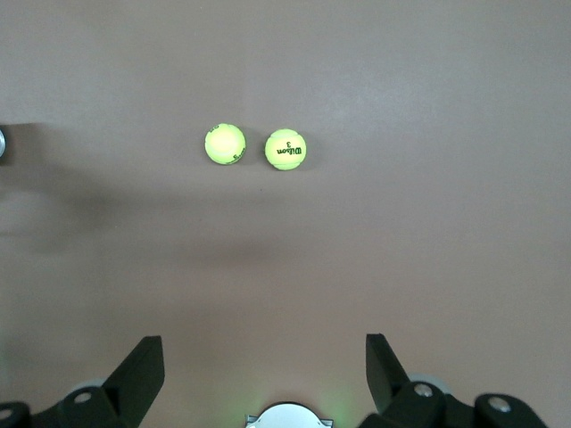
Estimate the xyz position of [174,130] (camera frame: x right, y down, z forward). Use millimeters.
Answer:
(-202, -152, 615)

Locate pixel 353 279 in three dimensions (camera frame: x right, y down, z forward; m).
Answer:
(0.126, 0.122, 0.657)

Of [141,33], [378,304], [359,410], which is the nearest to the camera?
[141,33]

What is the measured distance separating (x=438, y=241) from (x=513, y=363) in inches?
11.91

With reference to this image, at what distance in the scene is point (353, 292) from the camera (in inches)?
26.08

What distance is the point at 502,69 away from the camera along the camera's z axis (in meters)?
0.572

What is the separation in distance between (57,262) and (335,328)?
1.847ft

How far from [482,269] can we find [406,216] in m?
0.179

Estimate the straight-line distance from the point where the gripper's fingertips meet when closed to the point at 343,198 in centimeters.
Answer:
48.5

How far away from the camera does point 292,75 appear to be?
1.930 ft

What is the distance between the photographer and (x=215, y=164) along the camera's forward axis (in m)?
0.625

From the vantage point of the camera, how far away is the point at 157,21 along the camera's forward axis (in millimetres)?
579

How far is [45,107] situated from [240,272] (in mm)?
461

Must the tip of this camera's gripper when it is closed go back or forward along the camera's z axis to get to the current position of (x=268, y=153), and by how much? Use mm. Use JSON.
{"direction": "forward", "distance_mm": 402}

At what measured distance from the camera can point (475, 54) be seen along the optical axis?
0.569m

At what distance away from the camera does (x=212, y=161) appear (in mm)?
624

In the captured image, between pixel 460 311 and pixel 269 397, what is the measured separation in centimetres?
42.2

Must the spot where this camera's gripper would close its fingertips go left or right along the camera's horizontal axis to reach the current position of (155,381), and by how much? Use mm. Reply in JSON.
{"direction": "left", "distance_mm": 44}

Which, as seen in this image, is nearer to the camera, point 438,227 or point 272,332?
point 438,227

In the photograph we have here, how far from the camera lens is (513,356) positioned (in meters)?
0.676

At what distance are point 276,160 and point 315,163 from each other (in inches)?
3.44

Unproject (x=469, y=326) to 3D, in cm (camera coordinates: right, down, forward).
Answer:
(35.5, 21.7, 66.7)

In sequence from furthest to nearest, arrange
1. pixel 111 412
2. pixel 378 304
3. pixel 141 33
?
pixel 378 304 → pixel 141 33 → pixel 111 412

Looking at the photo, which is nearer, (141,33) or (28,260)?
(141,33)

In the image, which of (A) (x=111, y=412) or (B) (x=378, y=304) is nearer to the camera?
(A) (x=111, y=412)

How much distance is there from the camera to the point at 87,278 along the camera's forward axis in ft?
2.224

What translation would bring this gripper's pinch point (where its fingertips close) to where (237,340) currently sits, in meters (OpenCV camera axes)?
(-0.089, 0.191, 0.528)
